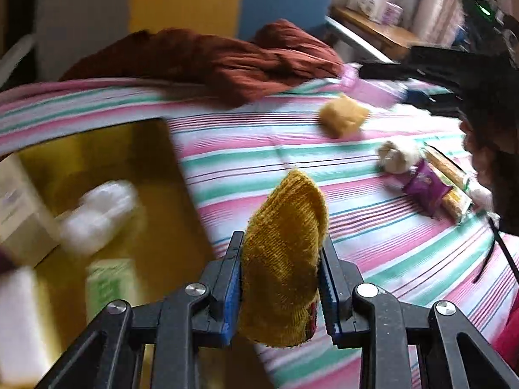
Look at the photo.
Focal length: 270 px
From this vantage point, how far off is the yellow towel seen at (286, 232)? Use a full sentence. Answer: The range from the camera to the yellow towel seen at (286, 232) is 9 centimetres.
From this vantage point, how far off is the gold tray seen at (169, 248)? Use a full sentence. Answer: The range from the camera to the gold tray seen at (169, 248) is 21 centimetres.
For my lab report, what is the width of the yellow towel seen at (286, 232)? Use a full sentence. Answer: The physical width of the yellow towel seen at (286, 232) comes out to 3 centimetres.
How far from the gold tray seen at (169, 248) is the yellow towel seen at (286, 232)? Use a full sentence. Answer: Measured point to point, the yellow towel seen at (286, 232) and the gold tray seen at (169, 248) are 16 centimetres apart.
